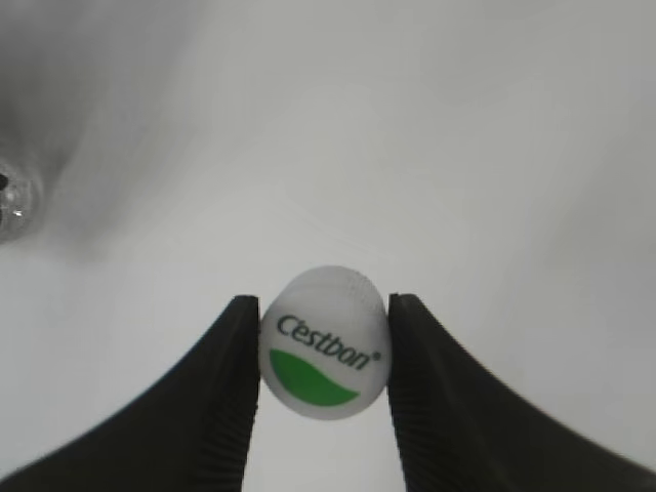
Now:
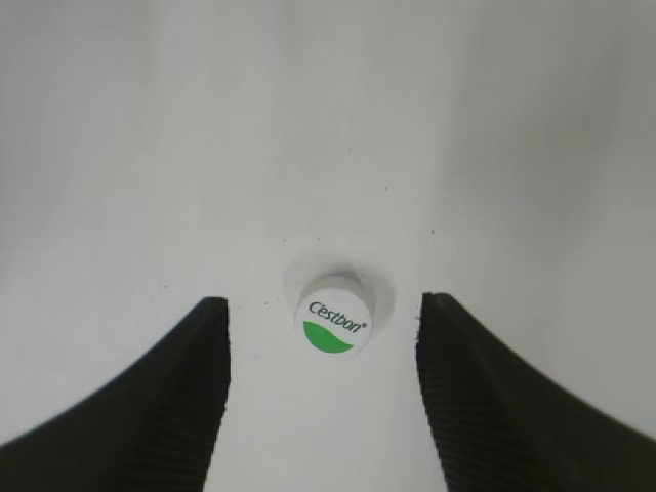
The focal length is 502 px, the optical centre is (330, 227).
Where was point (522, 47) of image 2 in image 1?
[621, 233]
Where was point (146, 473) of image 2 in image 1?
on the gripper
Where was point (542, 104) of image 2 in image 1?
[619, 273]
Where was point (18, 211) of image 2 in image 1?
[242, 190]
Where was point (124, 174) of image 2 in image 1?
[327, 198]
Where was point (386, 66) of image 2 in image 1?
[533, 206]
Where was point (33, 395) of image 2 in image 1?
[181, 316]
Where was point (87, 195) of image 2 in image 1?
[295, 200]
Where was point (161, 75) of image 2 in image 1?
[385, 148]
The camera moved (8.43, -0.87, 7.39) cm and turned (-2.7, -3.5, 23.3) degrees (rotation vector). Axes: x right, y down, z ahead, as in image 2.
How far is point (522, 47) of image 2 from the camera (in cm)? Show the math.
In image 1: (621, 233)
Lens distortion: small
Without the rotation = (621, 233) rotated by (2.7, 3.5, -23.3) degrees = (637, 83)
Disparity in x = 637 − 522 = 115 px
Pixels from centre = 637 − 330 = 307 px
Depth = (focal length × move right − pixels from centre × move ahead) / disparity = (502 × 8.43 − 307 × 7.39) / 115 = (4231.86 − 2268.73) / 115 = 1963.13 / 115 = 17.1 cm
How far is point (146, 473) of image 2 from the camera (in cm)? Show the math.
In image 1: it moves with the camera, so can't triangulate
Depth by eye ≈ 6.8 cm
